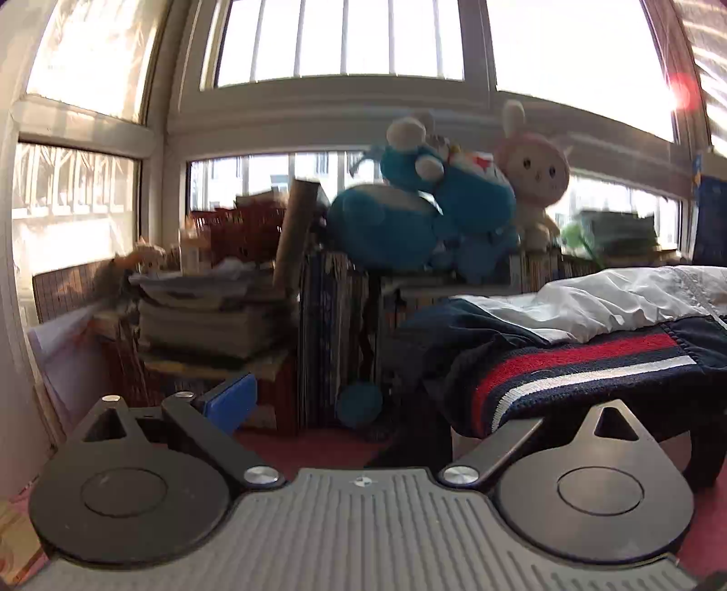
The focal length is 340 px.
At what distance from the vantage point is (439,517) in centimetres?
4.8

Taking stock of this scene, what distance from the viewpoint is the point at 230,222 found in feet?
1.569

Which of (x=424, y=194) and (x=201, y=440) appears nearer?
(x=201, y=440)

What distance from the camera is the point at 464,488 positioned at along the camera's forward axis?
57mm

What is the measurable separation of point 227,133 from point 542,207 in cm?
66.4

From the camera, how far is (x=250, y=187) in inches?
27.48

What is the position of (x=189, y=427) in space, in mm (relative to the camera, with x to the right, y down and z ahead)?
(-43, 33, 72)

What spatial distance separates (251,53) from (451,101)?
0.477 meters

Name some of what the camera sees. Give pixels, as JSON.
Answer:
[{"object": "bright barred window", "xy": [341, 41]}, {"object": "jacket", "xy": [586, 332]}]

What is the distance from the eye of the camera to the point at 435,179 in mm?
456

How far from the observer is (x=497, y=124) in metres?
0.575

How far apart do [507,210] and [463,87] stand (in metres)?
0.296

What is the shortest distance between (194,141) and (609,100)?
98.7 centimetres

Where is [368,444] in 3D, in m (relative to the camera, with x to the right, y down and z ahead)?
(0.009, 0.229, 0.484)

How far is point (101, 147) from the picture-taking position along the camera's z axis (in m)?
0.449

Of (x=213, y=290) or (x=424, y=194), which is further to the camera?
(x=424, y=194)

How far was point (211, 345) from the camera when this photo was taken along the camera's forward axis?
0.427 m
